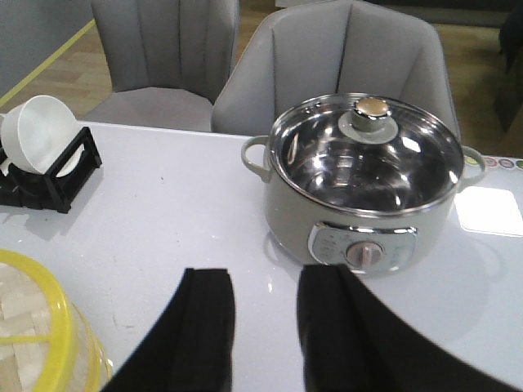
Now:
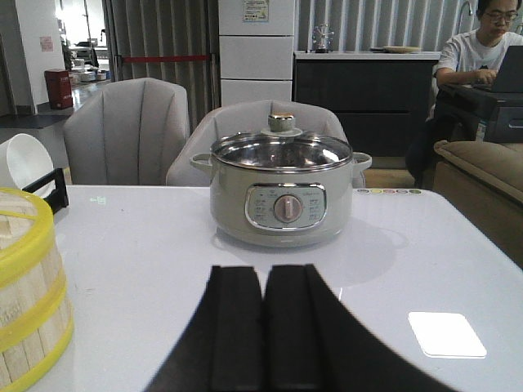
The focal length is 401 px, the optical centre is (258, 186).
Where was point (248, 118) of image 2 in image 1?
[315, 31]
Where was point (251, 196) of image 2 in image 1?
[318, 234]
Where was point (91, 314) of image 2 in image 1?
hidden
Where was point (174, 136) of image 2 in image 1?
[220, 24]
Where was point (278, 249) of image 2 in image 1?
hidden
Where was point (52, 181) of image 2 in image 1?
[80, 146]
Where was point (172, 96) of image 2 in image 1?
out of view
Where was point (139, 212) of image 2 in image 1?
[181, 183]
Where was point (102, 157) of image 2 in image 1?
[139, 38]
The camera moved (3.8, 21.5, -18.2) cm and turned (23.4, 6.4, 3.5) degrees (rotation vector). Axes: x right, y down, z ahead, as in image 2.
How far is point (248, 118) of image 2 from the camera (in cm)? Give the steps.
Same point in image 1: (315, 31)
Lens distortion: small
Corrected for the turn = (315, 31) rotated by (-23.4, -6.4, -3.5) degrees = (263, 201)
Parallax in y = 201 − 118 = 83 px
Pixels from centre = 201 − 186 = 15 px
Depth = (focal length × move down − pixels from centre × move ahead) ÷ parallax = (401 × 21.5 − 15 × (-18.2)) ÷ 83 = (8621.5 − (-273)) ÷ 83 = 8894.5 ÷ 83 = 107.2 cm
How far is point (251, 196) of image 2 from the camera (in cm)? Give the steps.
Same point in image 1: (318, 234)
Lens distortion: small
Corrected for the turn = (318, 234) rotated by (-23.4, -6.4, -3.5) degrees = (286, 415)
Parallax in y = 415 − 196 = 219 px
Pixels from centre = 415 − 186 = 229 px
Depth = (focal length × move down − pixels from centre × move ahead) ÷ parallax = (401 × 21.5 − 229 × (-18.2)) ÷ 219 = (8621.5 − (-4167.8)) ÷ 219 = 12789.3 ÷ 219 = 58.4 cm
